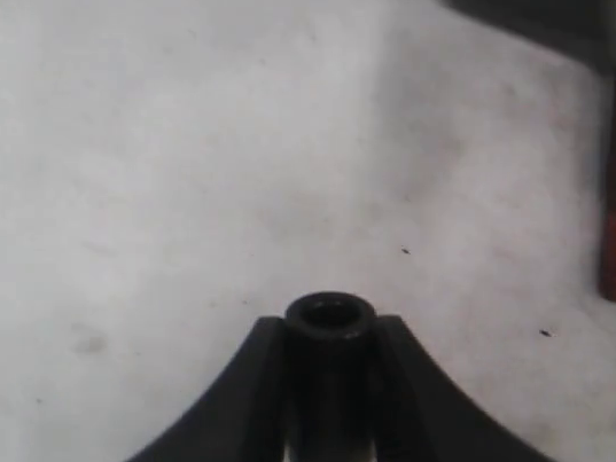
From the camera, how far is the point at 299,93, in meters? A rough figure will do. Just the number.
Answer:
0.15
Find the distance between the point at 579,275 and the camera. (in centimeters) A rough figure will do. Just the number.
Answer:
17
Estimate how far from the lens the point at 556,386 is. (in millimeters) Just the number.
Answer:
172
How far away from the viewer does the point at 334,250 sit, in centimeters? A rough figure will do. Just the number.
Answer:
16
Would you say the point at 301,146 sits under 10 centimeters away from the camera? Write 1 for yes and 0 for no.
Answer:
0
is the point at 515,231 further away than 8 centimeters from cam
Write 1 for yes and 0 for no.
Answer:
1
